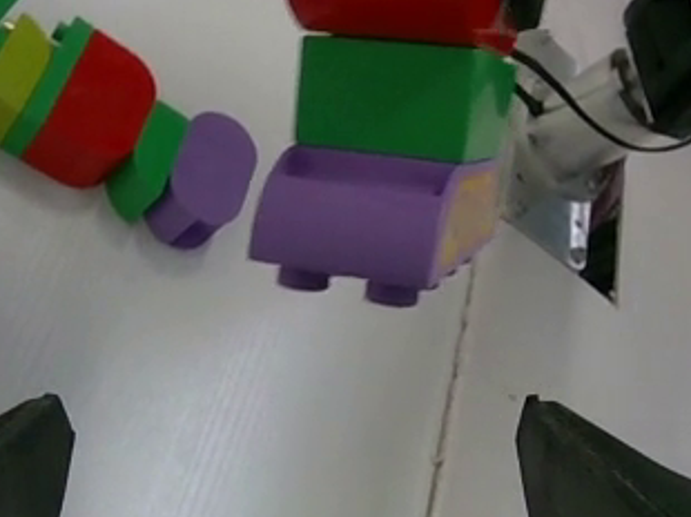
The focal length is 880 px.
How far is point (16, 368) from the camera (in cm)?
35.4
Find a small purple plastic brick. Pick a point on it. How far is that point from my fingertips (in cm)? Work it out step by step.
Where the fingertips would meet: pixel (289, 424), depth ≈ 14.9 cm
Small purple plastic brick: pixel (215, 168), depth ≈ 41.1 cm
Ahead = object depth − fingertip depth = 41.1 − 14.9 = 26.2 cm
Right of the fingertips ≈ -4.7 cm
Down from the fingertips ≈ -8.8 cm
Distance = √(ahead² + right² + down²) = √(26.2² + (-4.7)² + (-8.8)²) = 28.0 cm
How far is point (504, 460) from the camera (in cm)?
50.0
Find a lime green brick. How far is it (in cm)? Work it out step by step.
Location: (70, 36)
Opposite edges: (11, 154), (79, 19)
Apparent span = √((79 − 11)² + (154 − 19)²) = 151 px
Real span ≈ 6.9 cm
Distance from the camera = focal length × real span ÷ apparent span = 880 × 6.9 ÷ 151 = 40.2 cm
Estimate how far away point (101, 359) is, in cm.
37.8
